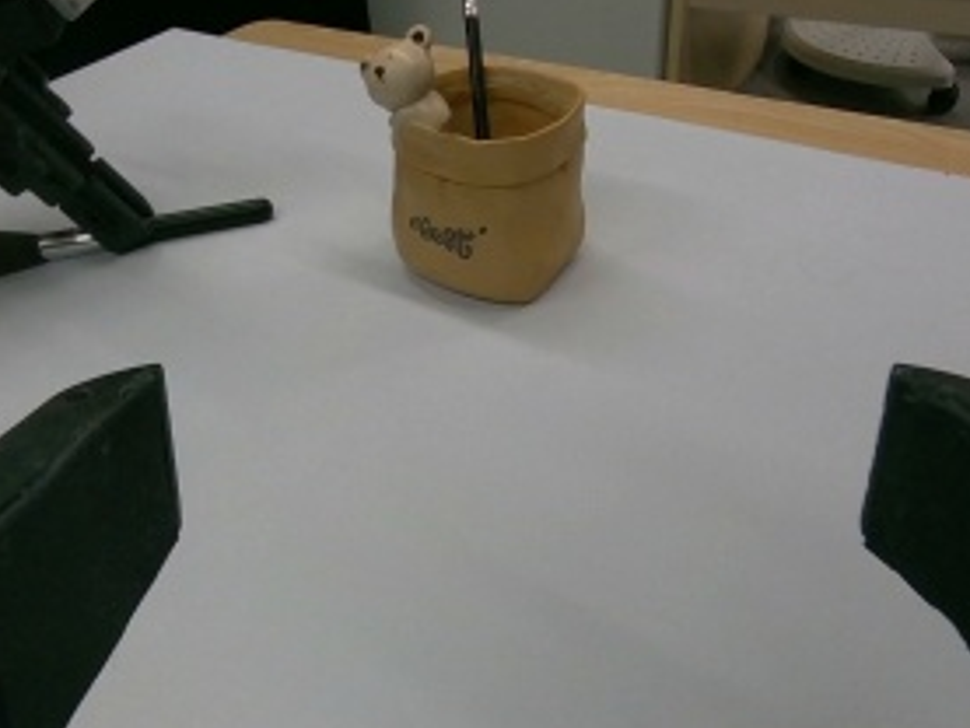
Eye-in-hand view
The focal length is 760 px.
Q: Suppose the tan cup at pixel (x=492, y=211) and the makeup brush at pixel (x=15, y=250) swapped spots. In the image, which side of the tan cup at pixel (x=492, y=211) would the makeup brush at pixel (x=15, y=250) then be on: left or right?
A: right
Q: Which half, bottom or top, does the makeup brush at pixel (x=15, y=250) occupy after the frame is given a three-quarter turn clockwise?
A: bottom
